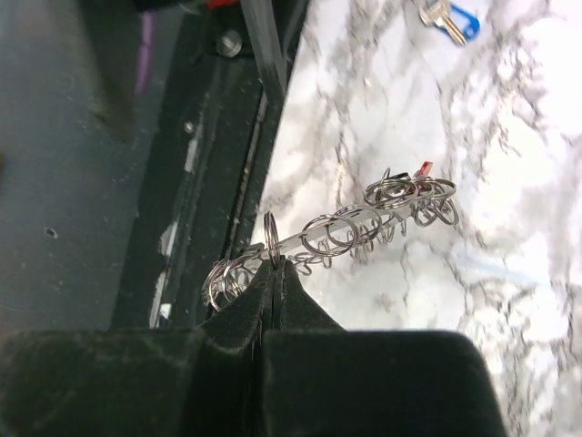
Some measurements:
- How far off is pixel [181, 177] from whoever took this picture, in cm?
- I'd say 39.7cm.
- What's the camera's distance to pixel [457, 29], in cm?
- 30.9cm from the camera.
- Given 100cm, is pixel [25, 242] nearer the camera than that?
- Yes
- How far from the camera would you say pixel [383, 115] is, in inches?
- 12.9in or so.
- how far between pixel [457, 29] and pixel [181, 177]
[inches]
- 12.1in or so.
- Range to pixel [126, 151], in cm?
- Its depth is about 43.0cm.
